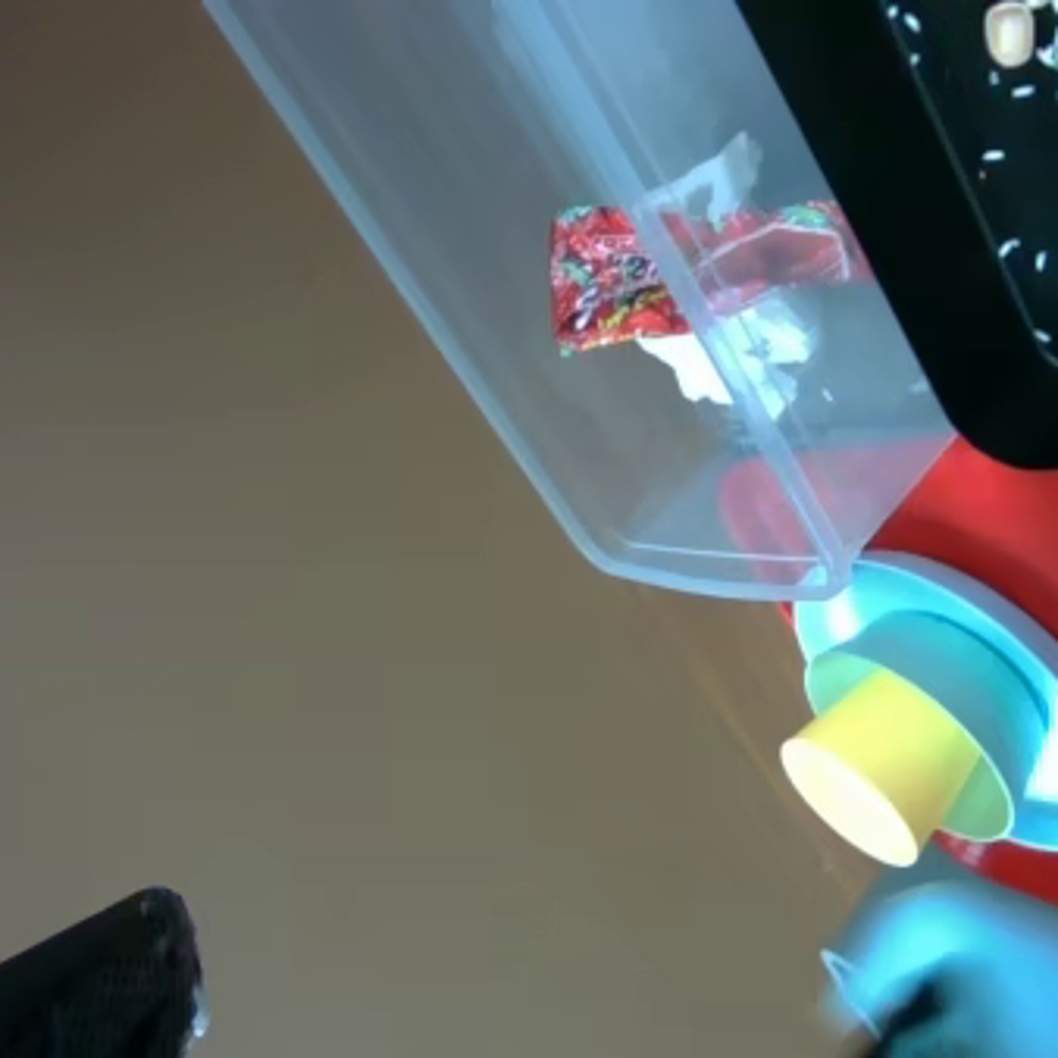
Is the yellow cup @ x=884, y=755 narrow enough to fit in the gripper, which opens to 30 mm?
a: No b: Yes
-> a
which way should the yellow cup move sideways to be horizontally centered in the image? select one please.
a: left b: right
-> a
